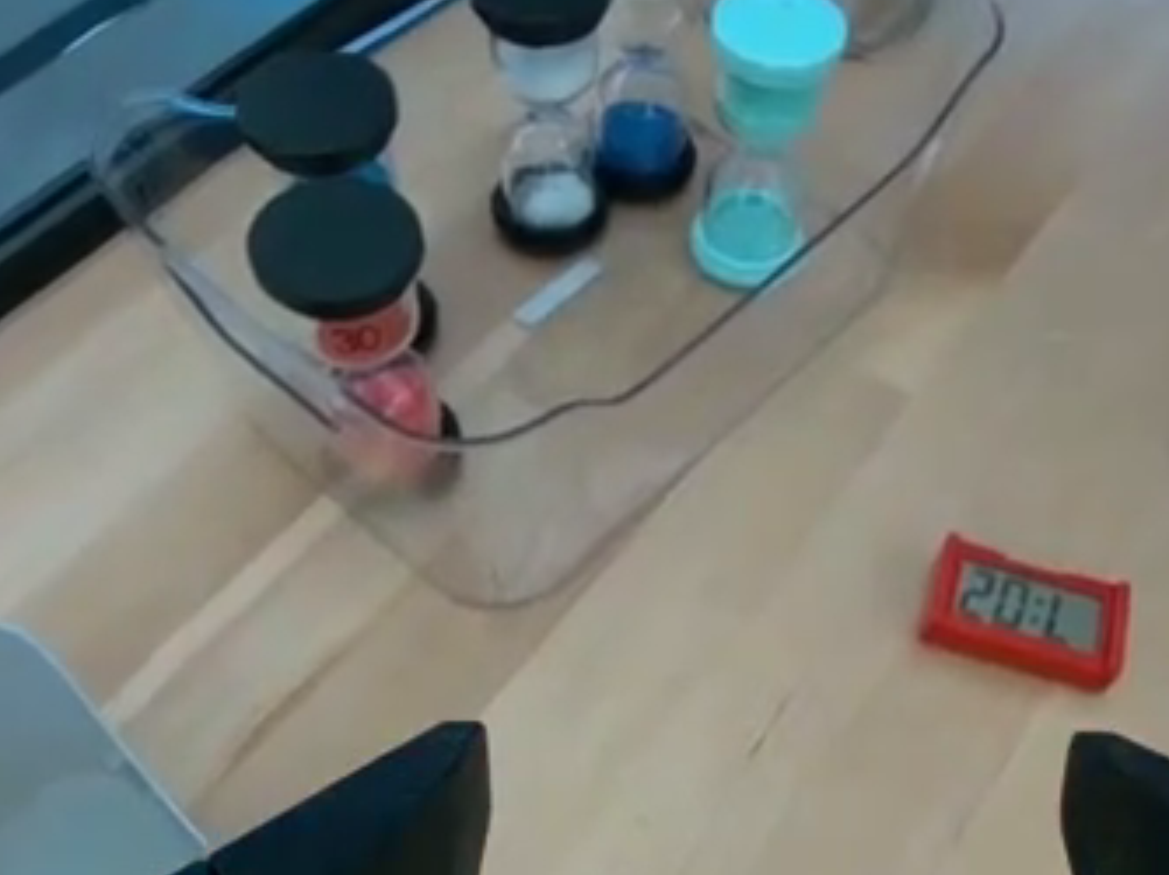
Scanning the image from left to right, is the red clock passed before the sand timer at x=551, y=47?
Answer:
no
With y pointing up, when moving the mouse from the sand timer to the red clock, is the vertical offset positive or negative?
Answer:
negative
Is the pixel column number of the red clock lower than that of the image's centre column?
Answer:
no
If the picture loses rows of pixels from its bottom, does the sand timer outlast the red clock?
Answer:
yes
